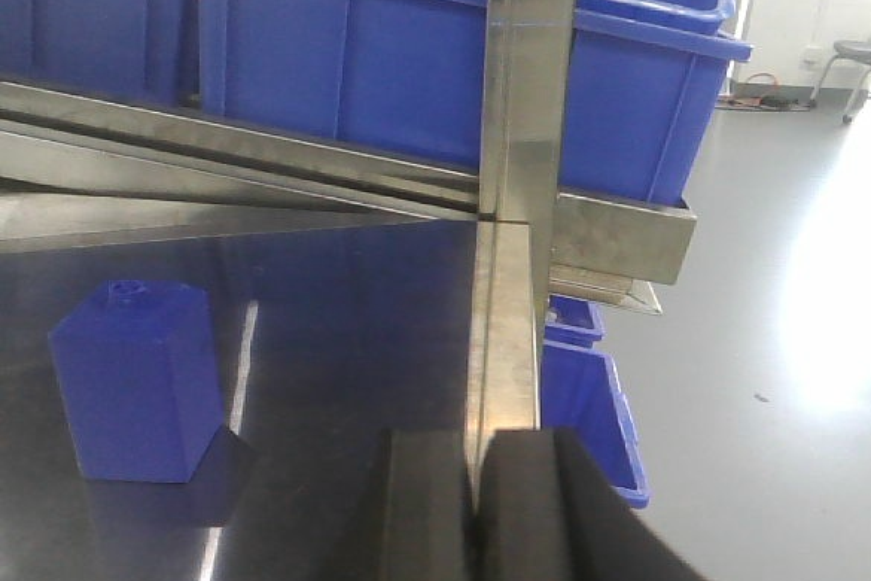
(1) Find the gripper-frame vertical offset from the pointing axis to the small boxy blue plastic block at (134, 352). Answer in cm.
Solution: It's 5.9 centimeters down.
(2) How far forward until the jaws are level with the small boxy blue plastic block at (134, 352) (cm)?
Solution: Something like 16.0 centimeters.
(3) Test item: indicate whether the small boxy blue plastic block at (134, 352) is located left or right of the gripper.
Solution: My answer: left.
